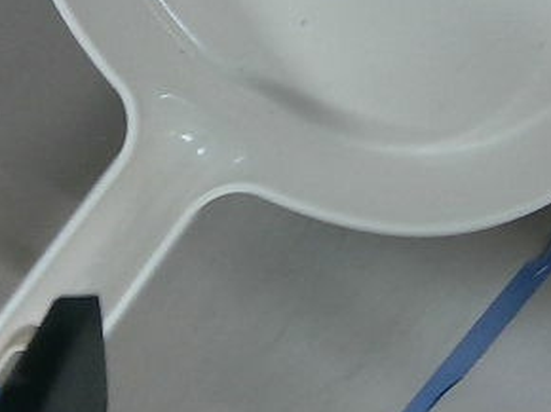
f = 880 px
pixel (525,276) distance from lens - 33.6 cm.
pixel (453,338) depth (from camera) - 34.5 cm.
measured depth of pixel (494,342) - 34.5 cm.
camera-to-pixel (272,338) distance - 35.1 cm.
